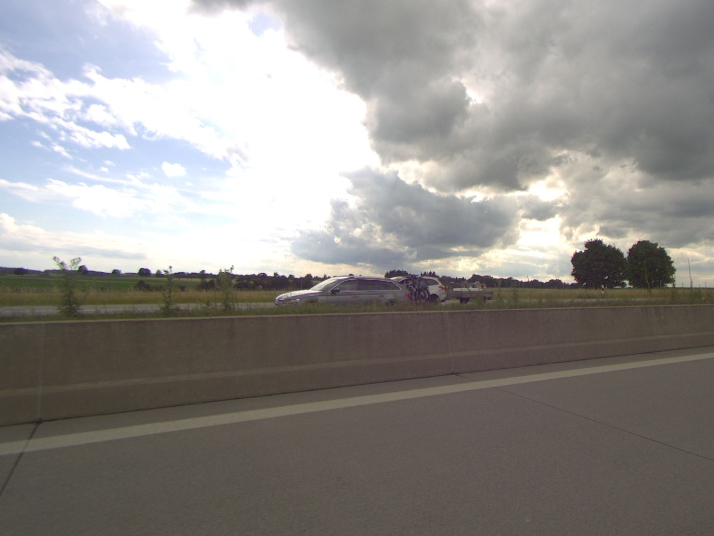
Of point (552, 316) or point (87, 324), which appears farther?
point (552, 316)

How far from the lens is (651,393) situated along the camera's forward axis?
550 cm

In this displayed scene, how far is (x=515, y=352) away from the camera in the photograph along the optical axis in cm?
742

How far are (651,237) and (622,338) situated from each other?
63410 millimetres

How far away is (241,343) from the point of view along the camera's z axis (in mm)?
5621

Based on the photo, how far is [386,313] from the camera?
656 centimetres

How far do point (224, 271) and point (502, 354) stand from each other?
4.44 meters

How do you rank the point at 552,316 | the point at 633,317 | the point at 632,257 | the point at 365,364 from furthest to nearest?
the point at 632,257 > the point at 633,317 > the point at 552,316 > the point at 365,364

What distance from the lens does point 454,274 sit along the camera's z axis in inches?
894

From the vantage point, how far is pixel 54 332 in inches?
192

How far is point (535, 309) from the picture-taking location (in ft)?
25.7

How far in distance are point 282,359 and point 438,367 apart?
2345 millimetres

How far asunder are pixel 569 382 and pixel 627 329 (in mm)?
3794

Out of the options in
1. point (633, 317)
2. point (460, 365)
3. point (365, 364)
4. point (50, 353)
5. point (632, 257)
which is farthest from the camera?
point (632, 257)

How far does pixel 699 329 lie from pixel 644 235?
61.0 metres

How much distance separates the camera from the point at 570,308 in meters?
8.21

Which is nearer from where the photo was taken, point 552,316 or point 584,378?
point 584,378

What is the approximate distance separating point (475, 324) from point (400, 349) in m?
1.43

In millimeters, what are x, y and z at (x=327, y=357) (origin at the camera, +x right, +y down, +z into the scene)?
(-364, 1111, 6019)

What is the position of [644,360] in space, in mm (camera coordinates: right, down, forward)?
(5026, 1548, 7659)

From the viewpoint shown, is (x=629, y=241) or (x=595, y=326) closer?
(x=595, y=326)

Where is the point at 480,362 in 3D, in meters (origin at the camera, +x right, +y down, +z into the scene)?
(1.94, 1.42, 7.07)

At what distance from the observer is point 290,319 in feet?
19.4
